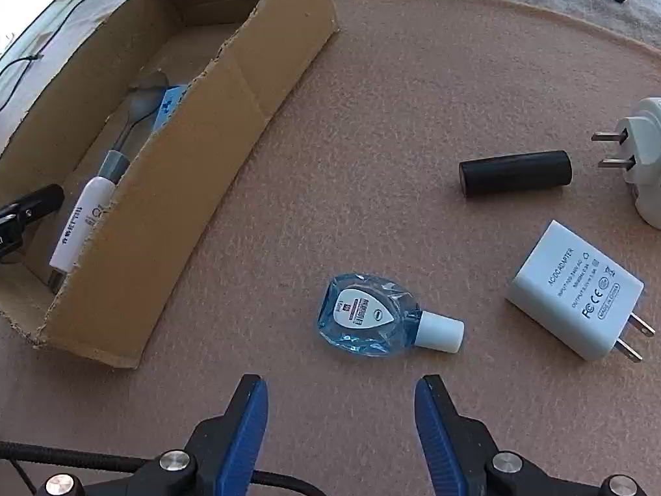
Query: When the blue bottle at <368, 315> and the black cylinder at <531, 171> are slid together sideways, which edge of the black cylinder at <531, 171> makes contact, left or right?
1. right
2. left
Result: 2
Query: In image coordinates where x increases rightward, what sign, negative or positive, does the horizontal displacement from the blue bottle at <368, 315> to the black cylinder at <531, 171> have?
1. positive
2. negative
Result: 1
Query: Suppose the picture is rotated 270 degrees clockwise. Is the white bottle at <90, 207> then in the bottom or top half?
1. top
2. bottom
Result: 2
